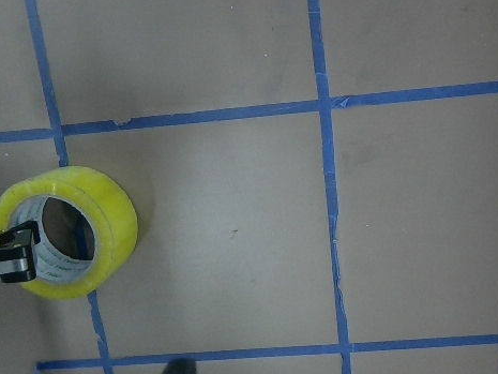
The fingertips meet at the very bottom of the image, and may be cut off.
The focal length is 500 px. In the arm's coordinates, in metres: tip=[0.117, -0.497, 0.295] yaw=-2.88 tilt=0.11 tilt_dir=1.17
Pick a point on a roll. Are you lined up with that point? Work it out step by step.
Roll: pixel (64, 277)
Where the gripper would land: (345, 191)
Gap right in the image: about -0.252 m
Gap up in the image: about -0.072 m
Image right, in the arm's axes = (cos(yaw), sin(yaw)) = (cos(-2.88), sin(-2.88)) = (-0.966, -0.259)
Image up, in the arm's axes = (-sin(yaw), cos(yaw)) = (0.259, -0.966)
Move = gap right * image right + gap up * image up = -0.252 * (-0.966, -0.259) + (-0.072) * (0.259, -0.966) = (0.225, 0.135) m
New position = tip + move = (0.117, -0.497) + (0.225, 0.135) = (0.342, -0.362) m
Distance to move = sqrt(0.225^2 + 0.135^2) = 0.262 m
Lined up (within 0.02 m)? 0.262 >= 0.02, so no
